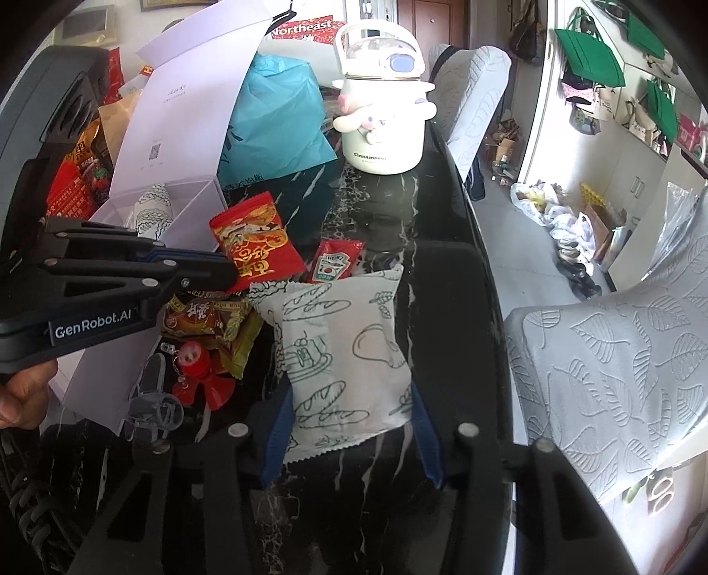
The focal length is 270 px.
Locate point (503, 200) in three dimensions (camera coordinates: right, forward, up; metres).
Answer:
(1.034, 1.537, 0.719)

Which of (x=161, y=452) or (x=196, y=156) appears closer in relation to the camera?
(x=161, y=452)

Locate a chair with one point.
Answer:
[620, 367]

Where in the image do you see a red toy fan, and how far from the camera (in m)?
(199,376), 0.141 m

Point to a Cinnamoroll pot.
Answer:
(383, 111)

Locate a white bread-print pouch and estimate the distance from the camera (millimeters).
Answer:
[345, 350], 110 millimeters

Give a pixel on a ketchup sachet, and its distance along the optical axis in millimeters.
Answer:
(334, 261), 203 millimeters

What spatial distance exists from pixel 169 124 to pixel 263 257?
0.780 ft

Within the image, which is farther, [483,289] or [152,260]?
[483,289]

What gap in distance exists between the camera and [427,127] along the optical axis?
0.41m

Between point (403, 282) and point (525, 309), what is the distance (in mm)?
459

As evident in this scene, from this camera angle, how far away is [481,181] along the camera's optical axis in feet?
2.44

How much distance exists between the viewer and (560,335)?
1.462 ft

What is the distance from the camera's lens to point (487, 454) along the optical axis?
0.06m

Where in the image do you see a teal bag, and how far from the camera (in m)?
(275, 115), 0.236 m

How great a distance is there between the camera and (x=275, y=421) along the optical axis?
3.29 inches

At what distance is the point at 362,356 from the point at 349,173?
26.3 cm

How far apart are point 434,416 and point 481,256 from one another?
171mm

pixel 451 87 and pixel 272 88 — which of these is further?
pixel 451 87

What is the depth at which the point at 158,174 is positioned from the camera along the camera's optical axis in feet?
0.70

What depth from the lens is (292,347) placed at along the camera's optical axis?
0.11 metres

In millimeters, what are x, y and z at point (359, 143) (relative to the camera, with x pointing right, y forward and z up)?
(9, 255, 175)

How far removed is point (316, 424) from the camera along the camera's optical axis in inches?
4.01
